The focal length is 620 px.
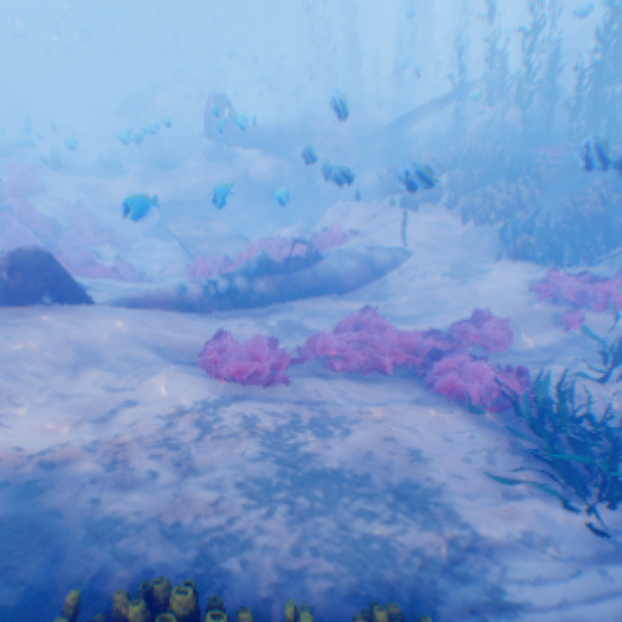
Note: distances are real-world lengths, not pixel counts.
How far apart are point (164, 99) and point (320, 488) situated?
40.3m

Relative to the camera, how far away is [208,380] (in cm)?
907

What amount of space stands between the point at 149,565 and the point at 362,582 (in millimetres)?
2169

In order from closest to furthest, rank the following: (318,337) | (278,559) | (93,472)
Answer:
(278,559) → (93,472) → (318,337)

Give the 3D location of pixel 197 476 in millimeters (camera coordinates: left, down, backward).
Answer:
(1367, 1987, -7020)

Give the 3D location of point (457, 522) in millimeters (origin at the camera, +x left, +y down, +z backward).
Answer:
(-1643, 2443, -6963)

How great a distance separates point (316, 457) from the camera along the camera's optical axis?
7.83 m

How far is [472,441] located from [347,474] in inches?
79.5

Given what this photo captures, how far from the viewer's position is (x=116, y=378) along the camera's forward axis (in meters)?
8.67

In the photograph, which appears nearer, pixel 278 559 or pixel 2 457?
pixel 278 559

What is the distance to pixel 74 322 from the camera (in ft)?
32.1

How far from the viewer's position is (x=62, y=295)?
1052 cm

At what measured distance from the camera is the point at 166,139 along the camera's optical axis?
4053 centimetres

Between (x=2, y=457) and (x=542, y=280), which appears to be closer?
(x=2, y=457)

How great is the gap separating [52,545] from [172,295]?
671 cm

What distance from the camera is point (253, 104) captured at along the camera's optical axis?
5555 centimetres

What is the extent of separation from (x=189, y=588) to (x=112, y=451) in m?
3.06

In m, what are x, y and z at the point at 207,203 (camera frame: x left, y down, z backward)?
(4.75, -4.52, -28.10)

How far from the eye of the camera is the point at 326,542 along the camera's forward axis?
6.40 metres

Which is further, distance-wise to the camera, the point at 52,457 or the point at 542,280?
the point at 542,280

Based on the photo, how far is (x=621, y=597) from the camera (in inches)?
237

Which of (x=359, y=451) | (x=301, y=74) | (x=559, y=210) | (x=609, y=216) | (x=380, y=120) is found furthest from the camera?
(x=301, y=74)

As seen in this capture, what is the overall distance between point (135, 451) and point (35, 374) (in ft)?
7.51
